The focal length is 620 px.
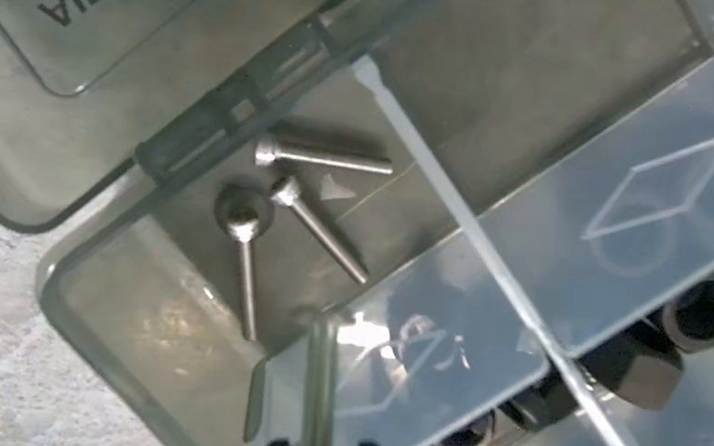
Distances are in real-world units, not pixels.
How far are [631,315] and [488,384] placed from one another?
0.03m

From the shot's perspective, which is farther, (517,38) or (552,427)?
(552,427)

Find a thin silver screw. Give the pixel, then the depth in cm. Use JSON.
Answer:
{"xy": [248, 279], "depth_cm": 16.7}

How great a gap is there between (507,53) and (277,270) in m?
0.08

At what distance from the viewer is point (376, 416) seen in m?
0.14

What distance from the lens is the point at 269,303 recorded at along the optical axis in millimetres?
172

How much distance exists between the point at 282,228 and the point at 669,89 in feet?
0.34

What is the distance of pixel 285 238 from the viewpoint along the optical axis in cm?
16.4

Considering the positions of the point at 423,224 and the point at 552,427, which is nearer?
the point at 423,224

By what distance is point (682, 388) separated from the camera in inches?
6.93

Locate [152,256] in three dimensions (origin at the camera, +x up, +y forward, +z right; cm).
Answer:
(-0.7, 15.8, -5.2)

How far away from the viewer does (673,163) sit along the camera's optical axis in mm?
136

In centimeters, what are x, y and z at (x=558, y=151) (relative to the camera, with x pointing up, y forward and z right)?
(1.8, 16.0, 5.1)

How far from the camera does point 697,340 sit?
172 mm

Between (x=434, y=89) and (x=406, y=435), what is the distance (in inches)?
2.87

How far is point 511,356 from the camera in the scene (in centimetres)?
12.8

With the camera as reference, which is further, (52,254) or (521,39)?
(521,39)

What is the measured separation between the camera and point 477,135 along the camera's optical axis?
157mm
